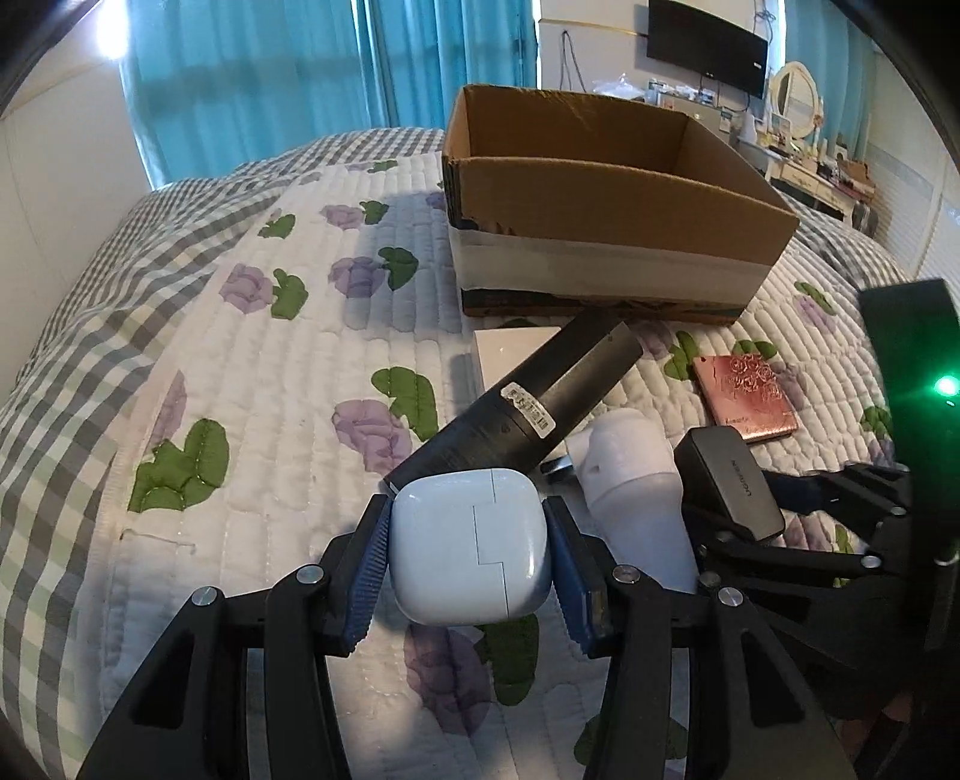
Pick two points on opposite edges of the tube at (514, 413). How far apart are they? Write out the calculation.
True size ~ 3.8 cm
Edges: (492, 387), (548, 454)
Apparent size = sqrt((548 - 492)**2 + (454 - 387)**2) = 87 px
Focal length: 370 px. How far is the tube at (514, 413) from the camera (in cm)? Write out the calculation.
Depth = focal length * true size / apparent size = 370 * 3.8 / 87 = 16.2 cm
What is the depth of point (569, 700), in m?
0.102
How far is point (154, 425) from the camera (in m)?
0.090
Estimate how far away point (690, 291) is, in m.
0.189
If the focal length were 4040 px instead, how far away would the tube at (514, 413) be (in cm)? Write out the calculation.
Depth = focal length * true size / apparent size = 4040 * 3.8 / 87 = 176.5 cm
